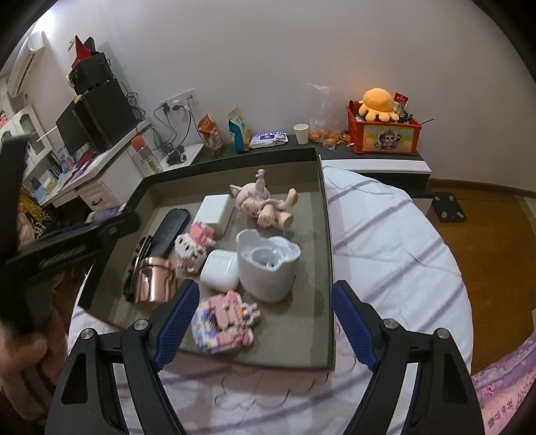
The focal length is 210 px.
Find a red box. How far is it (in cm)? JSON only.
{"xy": [385, 134], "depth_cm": 71.4}
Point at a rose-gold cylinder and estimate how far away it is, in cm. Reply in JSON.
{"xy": [152, 283], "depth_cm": 18.0}
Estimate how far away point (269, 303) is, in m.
0.19
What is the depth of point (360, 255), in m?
0.20
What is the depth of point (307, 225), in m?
0.23
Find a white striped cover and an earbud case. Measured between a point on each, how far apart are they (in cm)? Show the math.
White striped cover: pixel (395, 241), depth ~ 19.1 cm
Earbud case: pixel (219, 269), depth ~ 19.8 cm
Gap in the image plane ~ 18.8 cm
Depth gap = 19.8 - 19.1 = 0.7 cm
Distance = sqrt(gap in the image plane**2 + depth gap**2) = sqrt(18.8**2 + 0.7**2) = 18.8 cm
